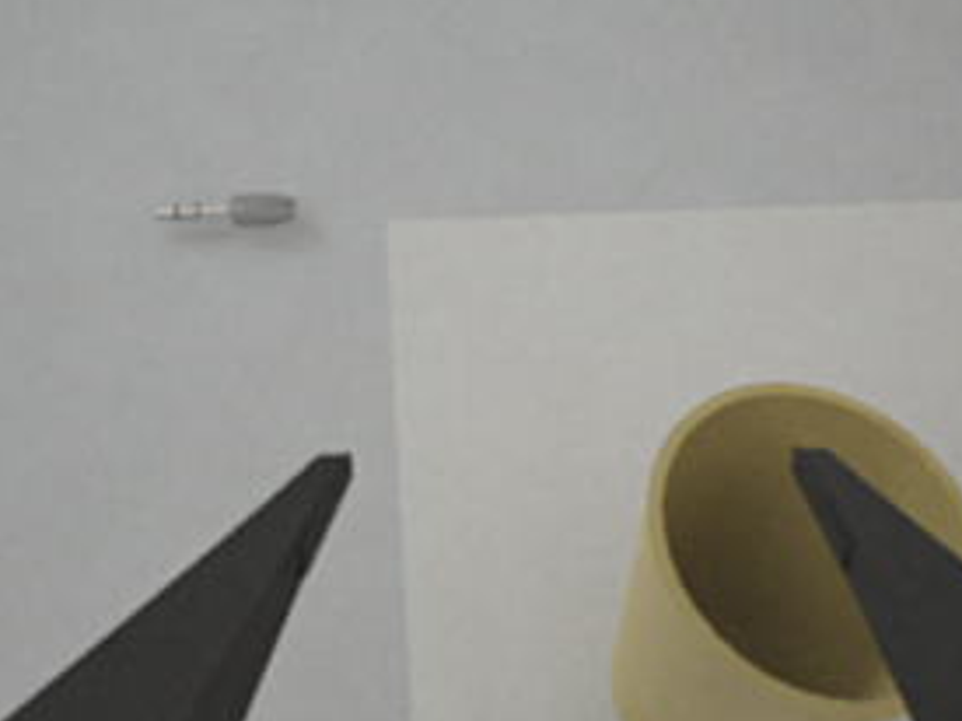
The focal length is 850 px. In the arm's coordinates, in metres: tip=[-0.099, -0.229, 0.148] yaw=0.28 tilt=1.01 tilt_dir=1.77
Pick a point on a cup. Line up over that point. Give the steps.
Cup: pixel (764, 582)
Spot straight below the gripper: (511, 688)
Offset right in the image ≈ 0.067 m
Offset up in the image ≈ 0.021 m
Image right, in the arm's axes = (cos(yaw), sin(yaw)) = (cos(0.28), sin(0.28)) = (0.961, 0.276)
Image up, in the arm's axes = (-sin(yaw), cos(yaw)) = (-0.276, 0.961)
Move = offset right · image right + offset up · image up = 0.067 · (0.961, 0.276) + 0.021 · (-0.276, 0.961) = (0.059, 0.039) m
New position = tip + move = (-0.099, -0.229) + (0.059, 0.039) = (-0.040, -0.190) m
Distance to move = √(0.059² + 0.039²) = 0.071 m
Lined up already (within 0.02 m)? 0.071 ≥ 0.02, so no
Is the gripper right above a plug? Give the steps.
Plug: pixel (239, 215)
Spot straight below the gripper: (511, 688)
Offset right in the image ≈ -0.113 m
Offset up in the image ≈ 0.168 m
Image right, in the arm's axes = (cos(yaw), sin(yaw)) = (cos(0.28), sin(0.28)) = (0.961, 0.276)
Image up, in the arm's axes = (-sin(yaw), cos(yaw)) = (-0.276, 0.961)
Move = offset right · image right + offset up · image up = -0.113 · (0.961, 0.276) + 0.168 · (-0.276, 0.961) = (-0.155, 0.130) m
New position = tip + move = (-0.099, -0.229) + (-0.155, 0.130) = (-0.254, -0.099) m
Distance to move = √((-0.155)² + 0.130²) = 0.202 m
Lined up (within 0.02 m)? 0.202 ≥ 0.02, so no
